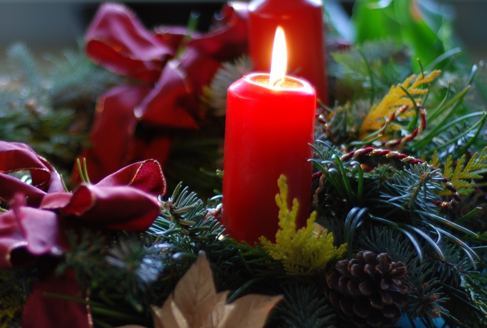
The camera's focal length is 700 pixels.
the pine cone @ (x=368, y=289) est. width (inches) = 1.8
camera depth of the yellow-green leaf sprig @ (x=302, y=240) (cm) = 36.7
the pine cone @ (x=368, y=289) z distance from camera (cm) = 36.9
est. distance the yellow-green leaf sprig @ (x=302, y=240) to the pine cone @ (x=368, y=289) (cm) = 4.4
